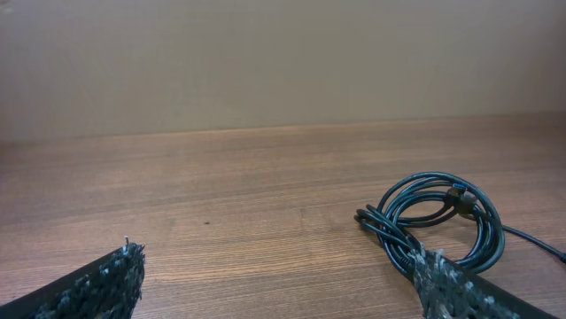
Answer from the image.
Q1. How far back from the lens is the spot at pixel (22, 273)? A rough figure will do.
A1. ~30 cm

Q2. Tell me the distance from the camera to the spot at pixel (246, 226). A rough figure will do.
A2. ~36 cm

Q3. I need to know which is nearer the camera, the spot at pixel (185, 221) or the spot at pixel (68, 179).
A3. The spot at pixel (185, 221)

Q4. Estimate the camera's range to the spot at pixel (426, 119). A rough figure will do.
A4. ~66 cm

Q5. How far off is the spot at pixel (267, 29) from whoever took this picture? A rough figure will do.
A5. ~54 cm

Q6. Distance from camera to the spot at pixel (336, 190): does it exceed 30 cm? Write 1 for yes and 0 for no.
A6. 1

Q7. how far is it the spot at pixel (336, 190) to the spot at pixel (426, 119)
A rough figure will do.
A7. ~38 cm

